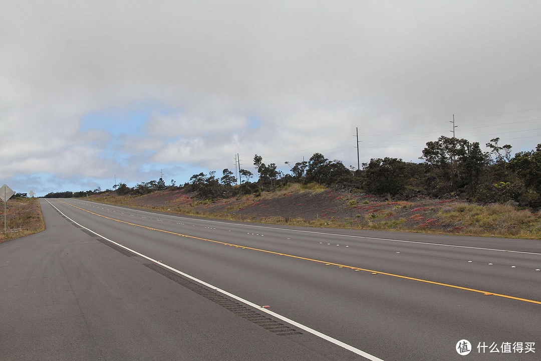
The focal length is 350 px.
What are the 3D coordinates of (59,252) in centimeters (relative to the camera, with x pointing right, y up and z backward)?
(-881, -302, -1443)

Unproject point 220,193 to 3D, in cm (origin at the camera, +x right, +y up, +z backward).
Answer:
(-1117, -286, -7750)

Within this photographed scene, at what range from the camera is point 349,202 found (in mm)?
38250

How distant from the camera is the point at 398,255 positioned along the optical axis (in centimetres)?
1205

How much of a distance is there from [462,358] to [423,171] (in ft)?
184

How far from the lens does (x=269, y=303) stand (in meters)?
6.65

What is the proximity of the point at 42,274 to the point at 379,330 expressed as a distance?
9510 millimetres

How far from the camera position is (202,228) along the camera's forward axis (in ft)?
87.5

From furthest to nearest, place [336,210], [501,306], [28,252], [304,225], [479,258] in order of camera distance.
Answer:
[336,210]
[304,225]
[28,252]
[479,258]
[501,306]

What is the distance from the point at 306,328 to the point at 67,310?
4470mm

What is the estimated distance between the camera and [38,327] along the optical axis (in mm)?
5531

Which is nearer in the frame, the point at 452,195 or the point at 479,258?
the point at 479,258

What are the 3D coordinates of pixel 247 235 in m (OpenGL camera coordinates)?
(-1.38, -3.33, -20.97)

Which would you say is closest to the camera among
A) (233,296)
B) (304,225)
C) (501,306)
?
(501,306)

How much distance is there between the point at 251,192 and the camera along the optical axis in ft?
229

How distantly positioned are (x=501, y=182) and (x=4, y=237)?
3730 centimetres

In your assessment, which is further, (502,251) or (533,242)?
(533,242)

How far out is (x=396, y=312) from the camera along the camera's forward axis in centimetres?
589

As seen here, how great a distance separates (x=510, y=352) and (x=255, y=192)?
205 ft

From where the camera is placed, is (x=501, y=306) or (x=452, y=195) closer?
(x=501, y=306)

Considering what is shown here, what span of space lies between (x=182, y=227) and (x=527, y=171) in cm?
2573

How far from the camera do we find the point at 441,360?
13.5 feet

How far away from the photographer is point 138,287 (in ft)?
26.9
